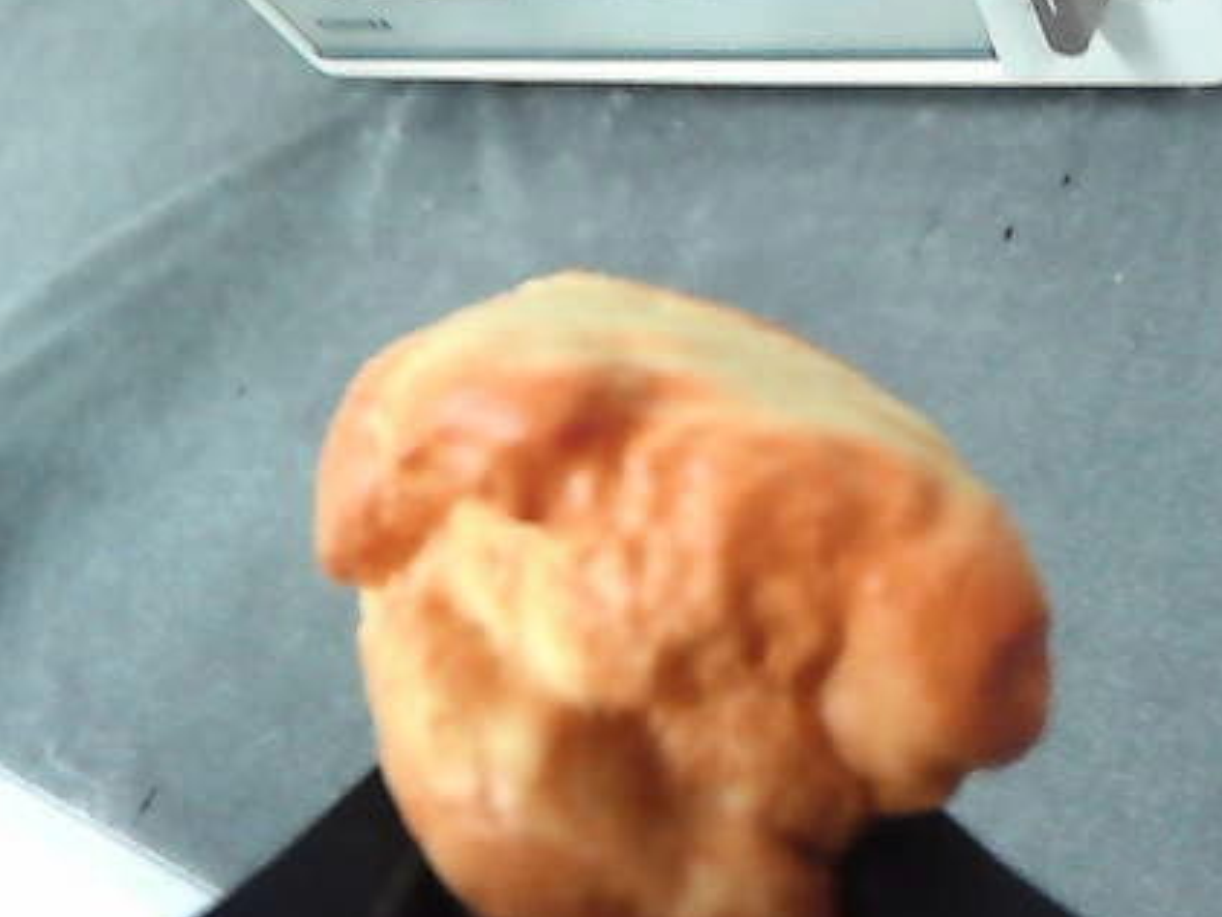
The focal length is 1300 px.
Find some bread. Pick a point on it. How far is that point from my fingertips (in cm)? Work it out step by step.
Where the fingertips would meet: pixel (634, 710), depth ≈ 12.3 cm
Bread: pixel (700, 610), depth ≈ 7.8 cm
Forward = object depth - fingertip depth = 7.8 - 12.3 = -4.5 cm
Right of the fingertips ≈ 0.4 cm
Down from the fingertips ≈ -1.7 cm
Total distance = √(forward² + right² + down²) = √((-4.5)² + 0.4² + (-1.7)²) = 4.8 cm
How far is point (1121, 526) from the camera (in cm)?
32.9
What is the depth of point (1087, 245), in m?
0.371
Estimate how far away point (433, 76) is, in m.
0.529
